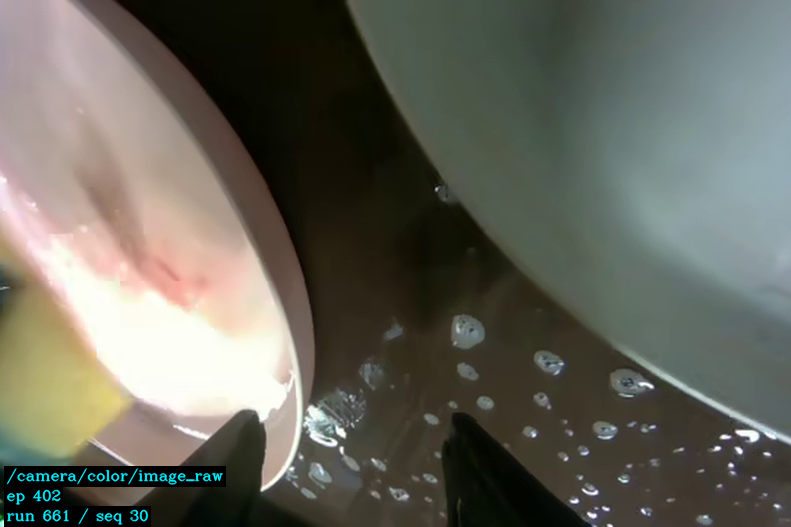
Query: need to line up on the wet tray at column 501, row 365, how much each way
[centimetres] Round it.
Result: 3cm right; 0cm up
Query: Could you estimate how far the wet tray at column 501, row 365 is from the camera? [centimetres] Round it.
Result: around 11cm
